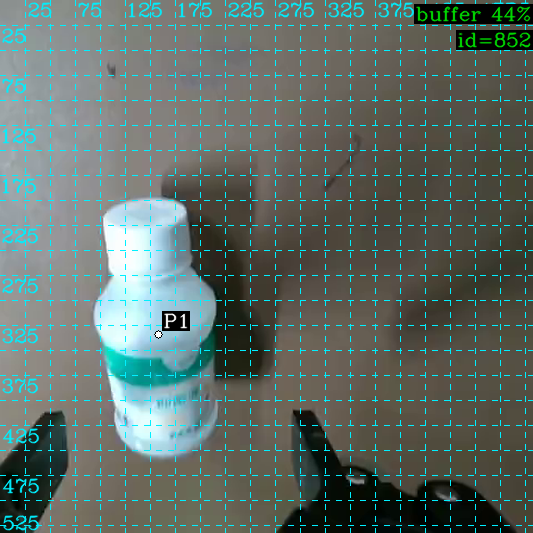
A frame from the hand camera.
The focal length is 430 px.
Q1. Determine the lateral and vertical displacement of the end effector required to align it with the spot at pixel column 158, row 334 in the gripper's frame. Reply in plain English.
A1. Needs 0.8 centimeters to the left and 3.3 centimeters up to point at the spot at pixel column 158, row 334.

